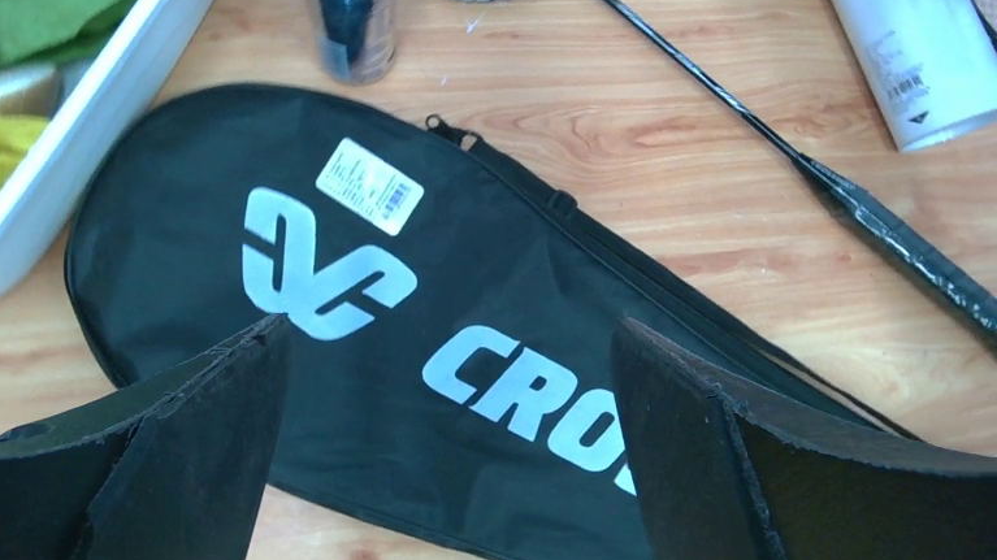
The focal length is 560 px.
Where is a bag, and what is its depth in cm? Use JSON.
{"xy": [278, 203], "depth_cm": 33.9}
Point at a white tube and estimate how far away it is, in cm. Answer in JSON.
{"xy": [902, 4], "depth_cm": 37.5}
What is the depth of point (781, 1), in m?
0.430
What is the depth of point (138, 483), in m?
0.076
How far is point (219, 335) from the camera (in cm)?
32.2
